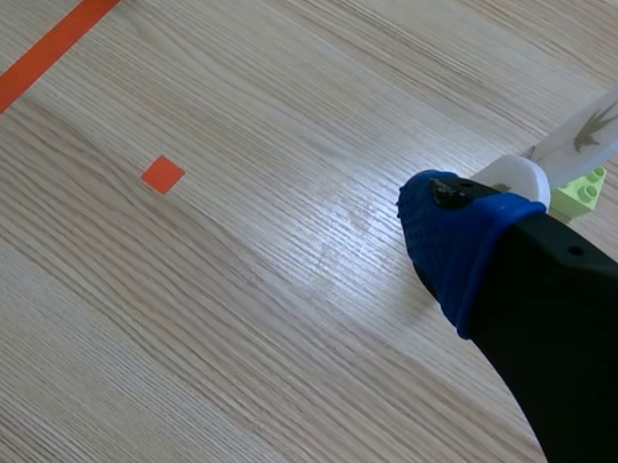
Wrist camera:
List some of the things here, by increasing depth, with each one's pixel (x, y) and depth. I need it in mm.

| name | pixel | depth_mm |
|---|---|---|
| white oval leaf cutout | [510, 173] | 266 |
| light green toy brick | [578, 197] | 316 |

